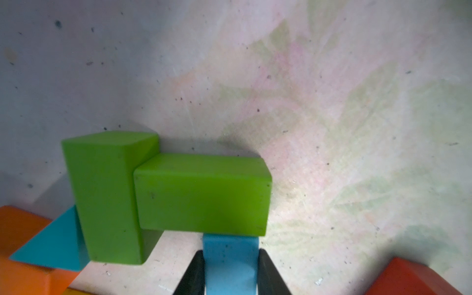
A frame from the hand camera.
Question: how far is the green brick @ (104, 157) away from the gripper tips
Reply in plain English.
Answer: Right now, the green brick @ (104, 157) is 7.7 cm from the gripper tips.

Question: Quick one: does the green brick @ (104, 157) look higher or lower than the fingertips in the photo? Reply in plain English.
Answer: The green brick @ (104, 157) is higher in the photo.

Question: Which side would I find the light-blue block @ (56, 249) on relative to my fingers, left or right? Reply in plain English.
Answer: Relative to the gripper, the light-blue block @ (56, 249) is on the left.

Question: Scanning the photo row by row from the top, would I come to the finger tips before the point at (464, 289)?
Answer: Yes.

